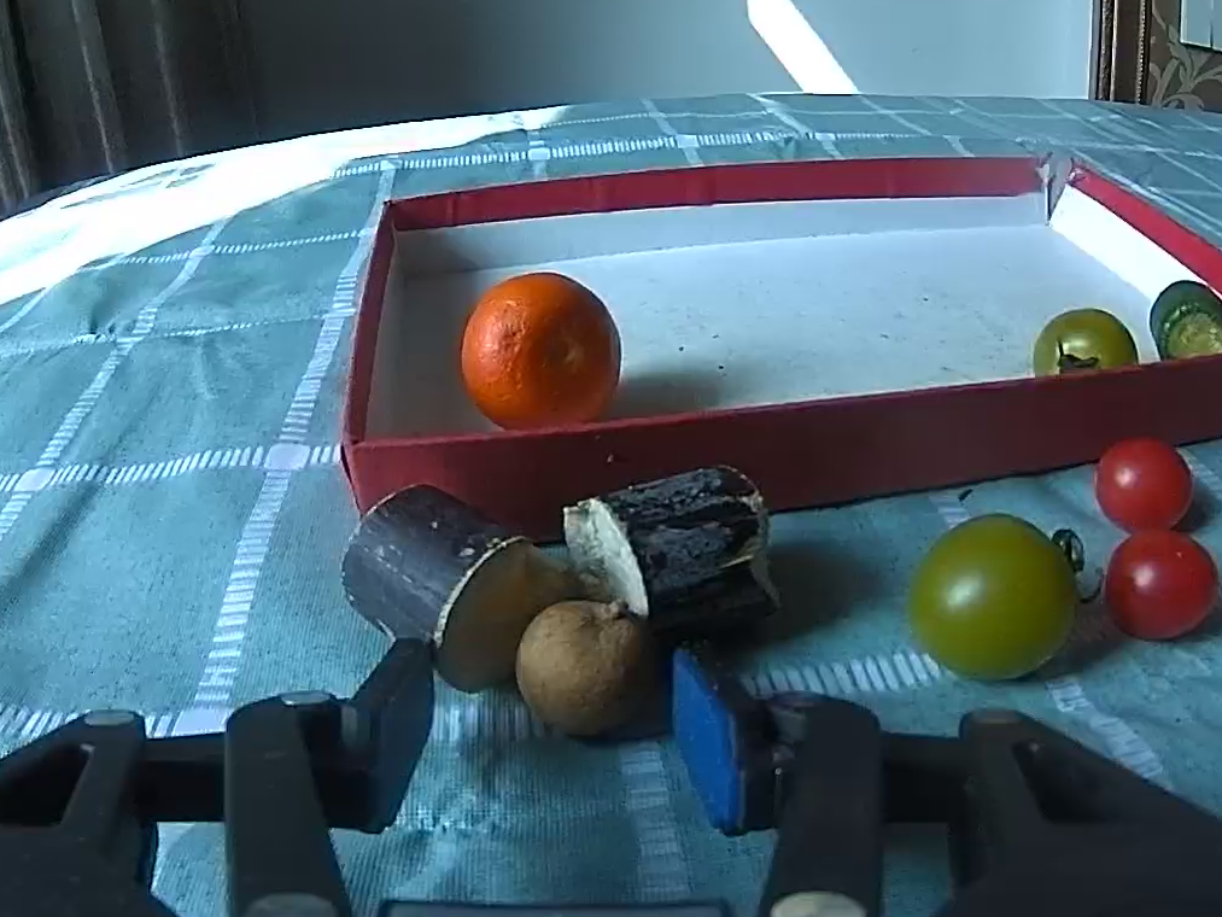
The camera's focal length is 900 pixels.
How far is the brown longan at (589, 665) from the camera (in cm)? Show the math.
Actual span ≈ 2.6 cm
Edges: (589, 600), (589, 739)
Span in the image = 739 - 600 = 139 px
Distance = focal length * actual span / span in the image = 900 * 2.6 / 139 = 16.8 cm
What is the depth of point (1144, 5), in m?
0.848
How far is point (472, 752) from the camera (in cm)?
16.4
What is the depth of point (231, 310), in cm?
35.6
